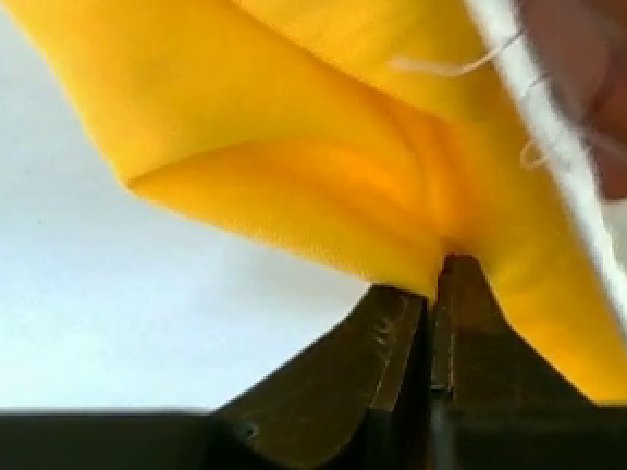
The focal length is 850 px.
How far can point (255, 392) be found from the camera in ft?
0.29

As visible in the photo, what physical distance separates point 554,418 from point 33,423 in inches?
0.83

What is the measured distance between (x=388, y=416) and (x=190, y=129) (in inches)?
2.60

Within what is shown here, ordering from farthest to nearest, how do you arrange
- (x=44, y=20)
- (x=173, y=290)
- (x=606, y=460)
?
(x=173, y=290) > (x=44, y=20) > (x=606, y=460)

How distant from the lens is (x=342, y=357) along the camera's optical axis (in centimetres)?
9.8

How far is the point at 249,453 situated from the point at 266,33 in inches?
3.66

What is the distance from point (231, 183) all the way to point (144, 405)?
0.316ft

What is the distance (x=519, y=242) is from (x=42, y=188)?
0.10 meters

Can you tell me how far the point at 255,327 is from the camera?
0.20 m

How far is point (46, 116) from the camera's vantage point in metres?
0.17

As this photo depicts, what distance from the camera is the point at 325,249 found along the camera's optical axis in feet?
0.43

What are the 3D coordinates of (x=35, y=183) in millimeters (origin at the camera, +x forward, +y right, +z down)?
(181, -54, -11)

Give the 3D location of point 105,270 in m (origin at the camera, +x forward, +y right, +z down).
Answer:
(0.193, -0.043, 0.007)

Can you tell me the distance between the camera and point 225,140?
133mm

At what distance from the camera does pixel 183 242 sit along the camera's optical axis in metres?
0.19

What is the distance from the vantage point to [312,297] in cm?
19.0

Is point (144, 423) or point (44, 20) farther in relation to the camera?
point (44, 20)

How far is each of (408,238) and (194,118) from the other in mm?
37

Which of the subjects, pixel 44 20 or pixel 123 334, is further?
pixel 123 334

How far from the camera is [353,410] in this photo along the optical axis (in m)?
0.08

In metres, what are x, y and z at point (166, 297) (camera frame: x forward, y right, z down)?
(0.195, -0.031, 0.013)

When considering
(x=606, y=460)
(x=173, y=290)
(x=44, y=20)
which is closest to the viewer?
(x=606, y=460)
